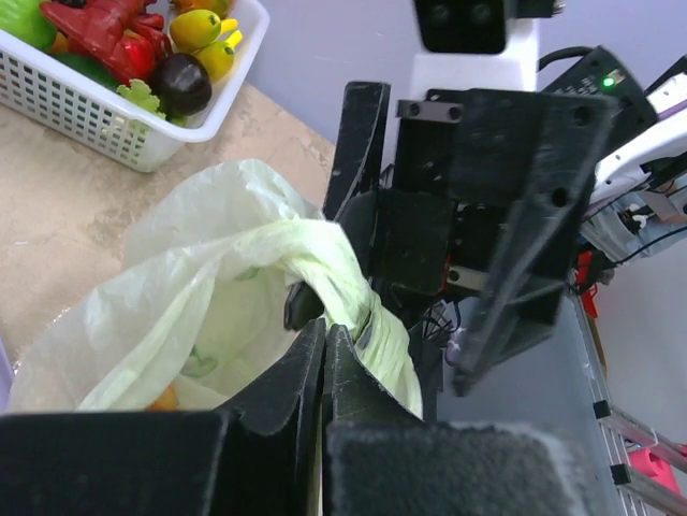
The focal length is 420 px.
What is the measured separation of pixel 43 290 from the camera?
330mm

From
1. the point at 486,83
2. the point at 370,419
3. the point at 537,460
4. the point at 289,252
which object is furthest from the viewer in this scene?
the point at 486,83

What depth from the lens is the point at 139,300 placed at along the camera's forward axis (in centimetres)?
20.0

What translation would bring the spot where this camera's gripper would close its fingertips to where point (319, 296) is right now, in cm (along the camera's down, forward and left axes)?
(-1.1, 1.9, 0.4)

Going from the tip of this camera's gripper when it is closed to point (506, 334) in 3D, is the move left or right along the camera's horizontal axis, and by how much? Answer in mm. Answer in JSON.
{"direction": "right", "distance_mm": 69}

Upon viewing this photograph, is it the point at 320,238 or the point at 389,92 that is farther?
the point at 389,92

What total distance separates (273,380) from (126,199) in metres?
0.397

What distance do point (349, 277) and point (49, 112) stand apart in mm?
369

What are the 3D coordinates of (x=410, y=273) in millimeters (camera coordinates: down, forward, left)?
(6, 219, -31)

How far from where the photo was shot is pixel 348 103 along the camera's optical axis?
0.201 meters

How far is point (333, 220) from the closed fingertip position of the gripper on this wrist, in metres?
0.053

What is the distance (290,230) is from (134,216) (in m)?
0.309

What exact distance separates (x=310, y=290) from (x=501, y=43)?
0.459 ft

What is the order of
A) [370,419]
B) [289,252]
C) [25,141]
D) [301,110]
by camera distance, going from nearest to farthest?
[370,419]
[289,252]
[25,141]
[301,110]

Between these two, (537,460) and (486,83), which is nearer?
(537,460)

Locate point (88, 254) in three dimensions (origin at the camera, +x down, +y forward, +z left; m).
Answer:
(-0.006, 0.367, 0.232)

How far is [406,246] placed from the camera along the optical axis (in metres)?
0.217

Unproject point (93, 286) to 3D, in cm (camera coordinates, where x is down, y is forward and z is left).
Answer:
(2.1, 35.6, 22.0)

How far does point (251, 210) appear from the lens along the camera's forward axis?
206mm

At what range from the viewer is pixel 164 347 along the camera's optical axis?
175 millimetres

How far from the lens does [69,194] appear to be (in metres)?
0.385

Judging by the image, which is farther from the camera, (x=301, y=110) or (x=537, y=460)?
(x=301, y=110)

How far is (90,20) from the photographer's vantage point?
0.354 metres

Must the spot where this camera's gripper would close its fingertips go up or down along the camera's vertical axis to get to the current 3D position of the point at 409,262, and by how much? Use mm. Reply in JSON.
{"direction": "up", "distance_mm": 24}

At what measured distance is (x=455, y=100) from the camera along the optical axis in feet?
0.657

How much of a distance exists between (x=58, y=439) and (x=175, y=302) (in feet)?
0.507
